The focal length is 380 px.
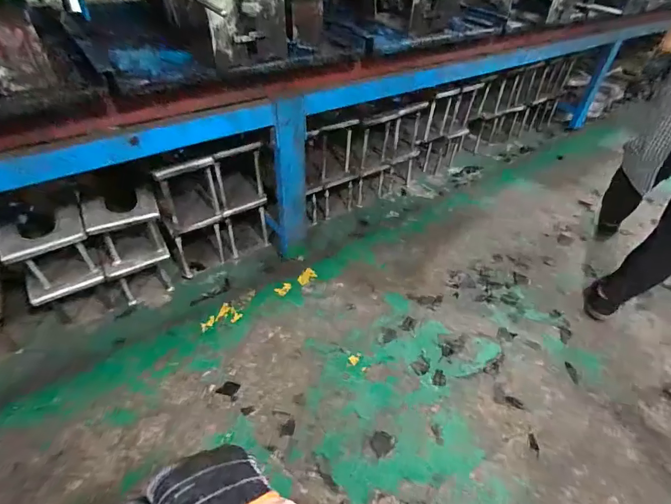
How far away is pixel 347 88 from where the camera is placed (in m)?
1.046

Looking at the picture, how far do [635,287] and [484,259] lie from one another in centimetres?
47.2

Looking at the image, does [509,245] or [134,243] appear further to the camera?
[509,245]

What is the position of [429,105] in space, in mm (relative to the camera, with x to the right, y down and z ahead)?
(390, -598, 1504)

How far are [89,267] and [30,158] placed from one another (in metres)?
0.359

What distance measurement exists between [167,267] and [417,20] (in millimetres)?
1051

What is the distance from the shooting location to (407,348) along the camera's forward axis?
3.640ft

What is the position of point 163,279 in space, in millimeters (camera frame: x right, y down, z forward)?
(-514, 80, 1208)

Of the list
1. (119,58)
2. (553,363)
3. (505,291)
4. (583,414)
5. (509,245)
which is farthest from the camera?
(509,245)

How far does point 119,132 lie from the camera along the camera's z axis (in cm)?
80.3

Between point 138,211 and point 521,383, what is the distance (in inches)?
43.89

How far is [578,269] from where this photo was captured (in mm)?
1363

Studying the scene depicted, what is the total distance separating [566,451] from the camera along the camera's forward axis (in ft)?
2.984

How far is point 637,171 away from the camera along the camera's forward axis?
43.24 inches

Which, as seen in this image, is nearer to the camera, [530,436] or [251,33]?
[251,33]

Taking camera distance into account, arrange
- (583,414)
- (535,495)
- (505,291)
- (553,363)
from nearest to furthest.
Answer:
(535,495)
(583,414)
(553,363)
(505,291)

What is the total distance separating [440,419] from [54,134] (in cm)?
102.6

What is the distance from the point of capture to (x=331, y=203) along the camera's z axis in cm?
148.0

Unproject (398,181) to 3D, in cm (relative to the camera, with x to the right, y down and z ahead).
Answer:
(28.7, -31.8, 167.9)

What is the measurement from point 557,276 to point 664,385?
0.454m

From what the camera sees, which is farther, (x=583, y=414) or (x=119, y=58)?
(x=583, y=414)

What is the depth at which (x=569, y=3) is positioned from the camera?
1332 mm

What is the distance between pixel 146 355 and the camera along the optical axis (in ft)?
3.378
